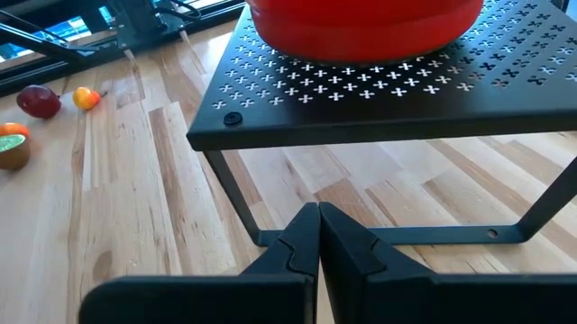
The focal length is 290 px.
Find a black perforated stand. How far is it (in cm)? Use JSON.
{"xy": [489, 86], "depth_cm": 14.1}
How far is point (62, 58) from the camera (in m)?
0.513
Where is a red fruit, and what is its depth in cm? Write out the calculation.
Position in the image: (39, 103)
Endpoints: (30, 115), (48, 88)
Size in the image = √((48 - 30)² + (115 - 88)²) = 32 px
Physical size ≈ 4.6 cm
Distance from the camera = focal length × physical size / size in the image = 290 × 4.6 / 32 = 41.7 cm
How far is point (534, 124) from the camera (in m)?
0.130
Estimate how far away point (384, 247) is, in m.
0.070
